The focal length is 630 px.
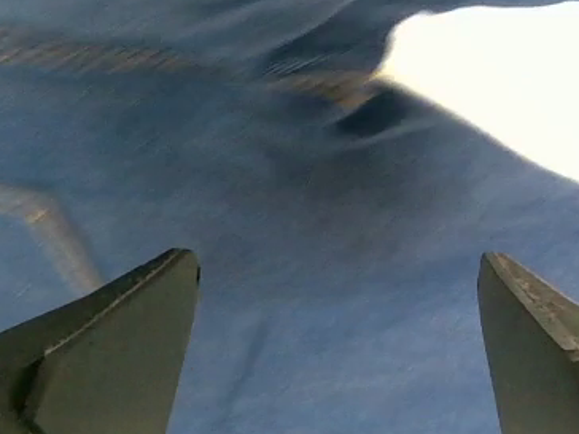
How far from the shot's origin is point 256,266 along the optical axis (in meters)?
0.230

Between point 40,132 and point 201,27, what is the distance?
2.31 inches

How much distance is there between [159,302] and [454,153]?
0.116 m

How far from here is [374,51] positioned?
17.7 cm

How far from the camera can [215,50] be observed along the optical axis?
175 millimetres

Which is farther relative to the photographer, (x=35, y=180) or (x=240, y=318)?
(x=240, y=318)

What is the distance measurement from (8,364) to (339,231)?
5.83 inches

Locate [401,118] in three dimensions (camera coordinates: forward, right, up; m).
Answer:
(0.192, 0.035, 0.031)

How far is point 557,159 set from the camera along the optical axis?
8.12 inches

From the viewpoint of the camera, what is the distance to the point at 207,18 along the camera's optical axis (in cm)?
16.9

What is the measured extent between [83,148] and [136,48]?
38mm

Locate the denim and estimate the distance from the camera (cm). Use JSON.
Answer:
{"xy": [178, 126], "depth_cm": 19.1}

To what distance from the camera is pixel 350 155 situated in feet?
0.656

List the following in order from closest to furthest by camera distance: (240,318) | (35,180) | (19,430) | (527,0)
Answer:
1. (19,430)
2. (527,0)
3. (35,180)
4. (240,318)

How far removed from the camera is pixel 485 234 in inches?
8.92

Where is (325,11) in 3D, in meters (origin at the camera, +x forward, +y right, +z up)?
(0.169, 0.010, 0.056)

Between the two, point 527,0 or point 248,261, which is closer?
point 527,0

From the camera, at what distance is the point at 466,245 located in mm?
230
